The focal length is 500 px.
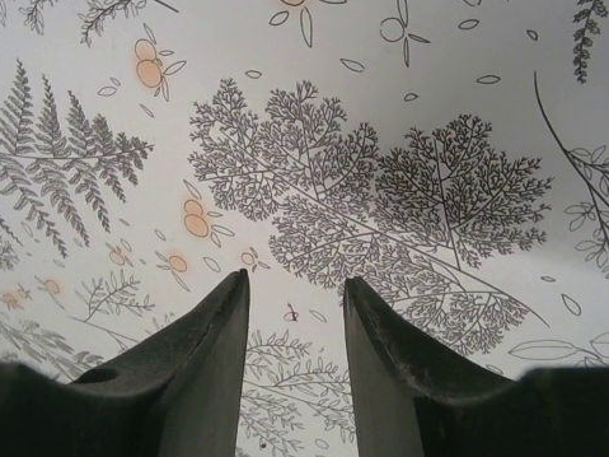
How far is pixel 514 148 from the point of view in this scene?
140 mm

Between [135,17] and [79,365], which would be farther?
[79,365]

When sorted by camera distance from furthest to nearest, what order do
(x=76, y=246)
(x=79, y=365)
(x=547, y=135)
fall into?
(x=79, y=365) > (x=76, y=246) > (x=547, y=135)

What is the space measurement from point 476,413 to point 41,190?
0.227 m

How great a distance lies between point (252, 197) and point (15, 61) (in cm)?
11.1

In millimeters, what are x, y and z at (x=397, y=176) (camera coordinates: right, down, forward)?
(29, -16, 157)

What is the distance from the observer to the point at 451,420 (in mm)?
48

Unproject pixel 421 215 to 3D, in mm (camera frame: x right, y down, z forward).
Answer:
(37, -4, 160)

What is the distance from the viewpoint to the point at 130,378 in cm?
7.0

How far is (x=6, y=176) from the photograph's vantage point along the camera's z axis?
9.01 inches

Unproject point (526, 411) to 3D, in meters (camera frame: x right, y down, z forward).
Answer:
(0.016, 0.014, 0.037)

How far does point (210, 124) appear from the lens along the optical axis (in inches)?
6.84

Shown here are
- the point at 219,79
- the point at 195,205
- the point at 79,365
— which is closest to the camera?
the point at 219,79

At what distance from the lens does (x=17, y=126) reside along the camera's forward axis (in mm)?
211

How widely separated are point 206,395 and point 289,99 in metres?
0.103

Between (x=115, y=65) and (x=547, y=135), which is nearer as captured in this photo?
(x=547, y=135)

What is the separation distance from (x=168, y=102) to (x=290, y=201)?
5.6cm

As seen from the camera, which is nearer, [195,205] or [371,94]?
[371,94]

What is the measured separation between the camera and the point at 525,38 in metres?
0.126

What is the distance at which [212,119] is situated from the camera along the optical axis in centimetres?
17.2

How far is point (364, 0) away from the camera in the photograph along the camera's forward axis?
0.136 metres

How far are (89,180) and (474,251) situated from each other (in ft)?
0.511
